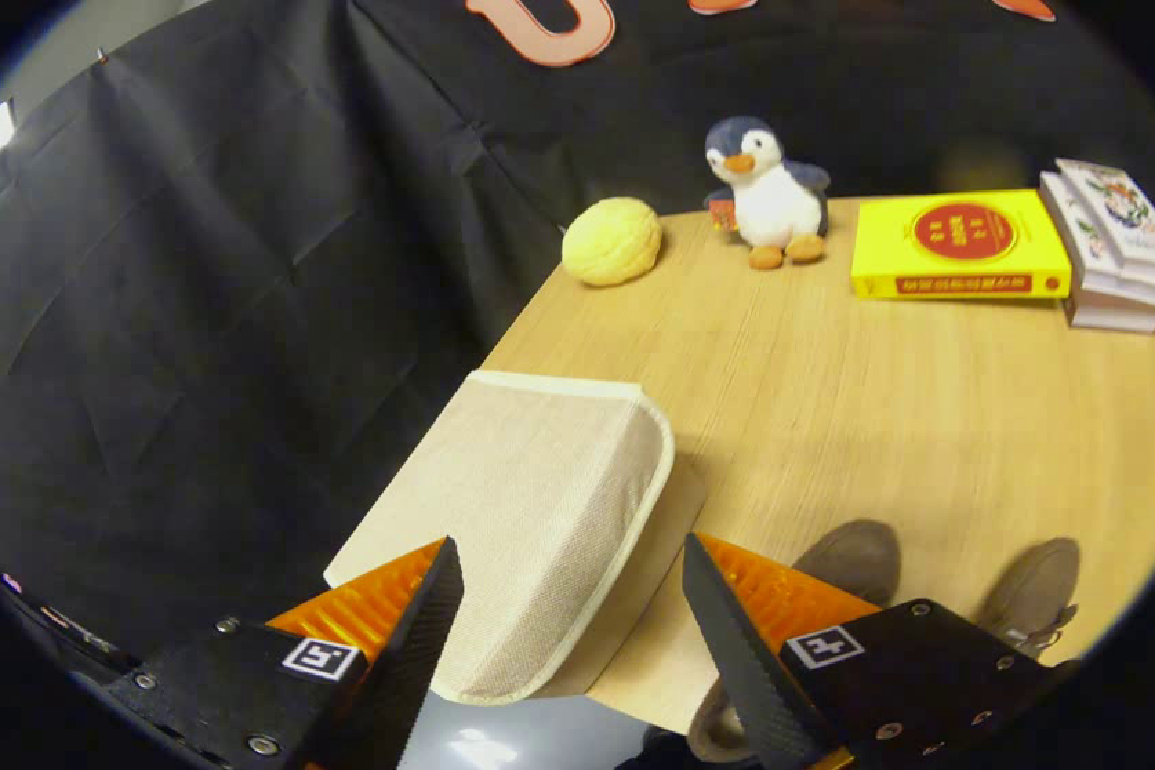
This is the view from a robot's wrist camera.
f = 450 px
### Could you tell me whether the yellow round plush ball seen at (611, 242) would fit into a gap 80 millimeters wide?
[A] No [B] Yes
A

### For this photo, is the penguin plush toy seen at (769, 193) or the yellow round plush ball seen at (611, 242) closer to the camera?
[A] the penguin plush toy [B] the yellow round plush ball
A

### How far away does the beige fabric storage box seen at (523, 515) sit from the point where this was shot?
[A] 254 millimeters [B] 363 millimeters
A

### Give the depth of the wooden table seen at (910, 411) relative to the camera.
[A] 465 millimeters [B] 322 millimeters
B

